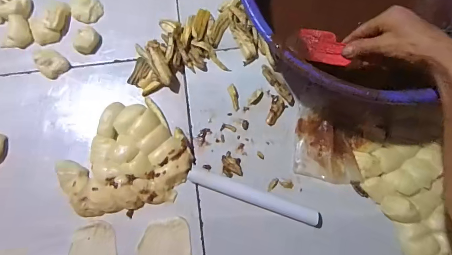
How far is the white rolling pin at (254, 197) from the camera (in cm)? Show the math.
Edge pixels: (188, 173), (321, 221)
Actual size ≈ 23.0 cm
Apparent size = √((321 − 188)² + (221 − 173)²) = 141 px
Focal length ≈ 310 px
Depth = focal length × actual size / apparent size = 310 × 23.0 / 141 = 50.6 cm
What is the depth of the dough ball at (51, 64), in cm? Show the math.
Edge pixels: (38, 50), (62, 74)
Actual size ≈ 5.9 cm
Apparent size = √((62 − 38)² + (74 − 50)²) = 34 px
Depth = focal length × actual size / apparent size = 310 × 5.9 / 34 = 53.8 cm
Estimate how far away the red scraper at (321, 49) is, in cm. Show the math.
Edge pixels: (300, 29), (350, 63)
Actual size ≈ 9.0 cm
Apparent size = √((350 − 300)² + (63 − 29)²) = 60 px
Depth = focal length × actual size / apparent size = 310 × 9.0 / 60 = 46.5 cm
